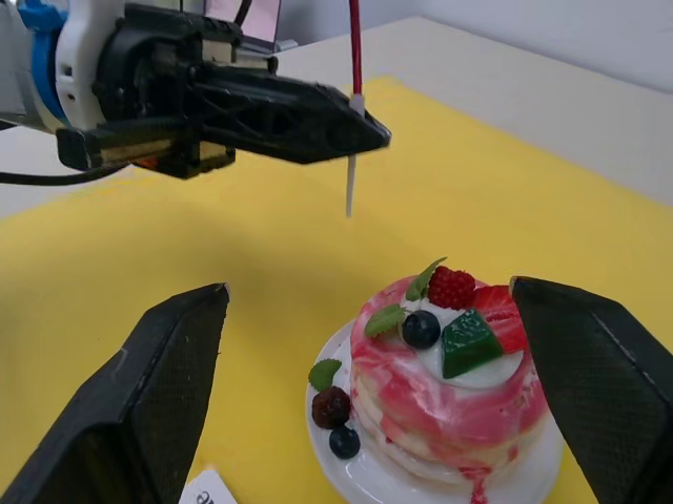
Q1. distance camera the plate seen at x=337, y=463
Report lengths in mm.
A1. 188 mm

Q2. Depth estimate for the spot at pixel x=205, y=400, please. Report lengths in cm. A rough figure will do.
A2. 8 cm

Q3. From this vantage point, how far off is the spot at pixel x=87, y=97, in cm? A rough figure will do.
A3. 15 cm

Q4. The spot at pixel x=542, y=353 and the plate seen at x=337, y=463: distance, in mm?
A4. 133 mm

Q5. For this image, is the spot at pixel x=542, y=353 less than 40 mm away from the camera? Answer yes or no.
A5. no

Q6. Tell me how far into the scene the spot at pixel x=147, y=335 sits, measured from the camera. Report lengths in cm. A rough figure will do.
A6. 7 cm

